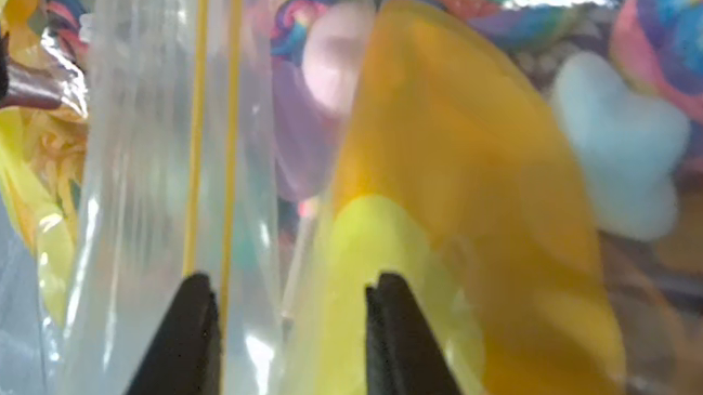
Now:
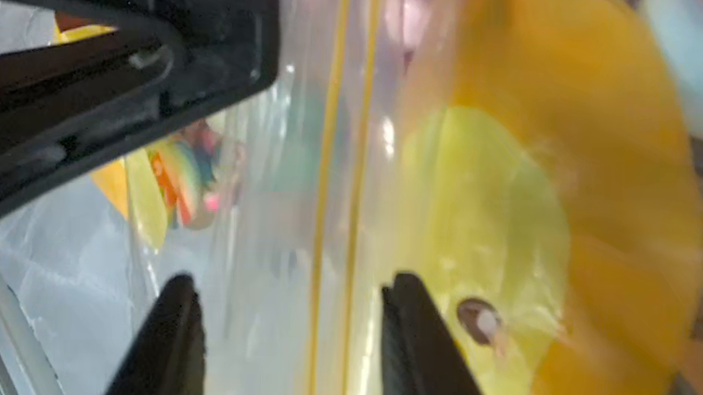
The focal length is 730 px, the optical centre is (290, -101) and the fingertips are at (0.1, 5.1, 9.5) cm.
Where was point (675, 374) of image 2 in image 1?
out of view
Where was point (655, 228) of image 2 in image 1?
[572, 342]
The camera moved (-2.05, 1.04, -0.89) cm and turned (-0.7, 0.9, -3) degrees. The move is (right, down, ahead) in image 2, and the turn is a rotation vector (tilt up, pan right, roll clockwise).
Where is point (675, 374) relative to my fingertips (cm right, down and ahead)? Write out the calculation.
Same point in image 1: out of view, so can't triangulate
Depth: about 10.2 cm
Right of the camera: about 5.4 cm
Down from the camera: about 6.2 cm
Offset = (right, down, depth) - fingertips = (5.4, 6.2, 10.2) - (0.1, 5.1, 9.5) = (5.3, 1.1, 0.7) cm
Between the fingers? no
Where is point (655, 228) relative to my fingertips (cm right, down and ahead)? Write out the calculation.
Same point in image 1: (572, 342)
Lens distortion: small
Without the rotation = (572, 342) rotated by (0.7, -0.9, 3) degrees = (534, 341)
Parallax in x = 534 - 655 = -121 px
Pixels from centre = 534 - 290 = 244 px
Depth = (focal length * move right - pixels from centre * move ahead) / parallax = (730 * (-2.05) - 244 * (-0.89)) / (-121) = (-1496.5 - (-217.16)) / (-121) = -1279.34 / (-121) = 10.6 cm
Right of the camera: about 5.3 cm
Down from the camera: about 4.5 cm
Offset = (right, down, depth) - fingertips = (5.3, 4.5, 10.6) - (0.1, 5.1, 9.5) = (5.2, -0.6, 1.1) cm
Between the fingers? no
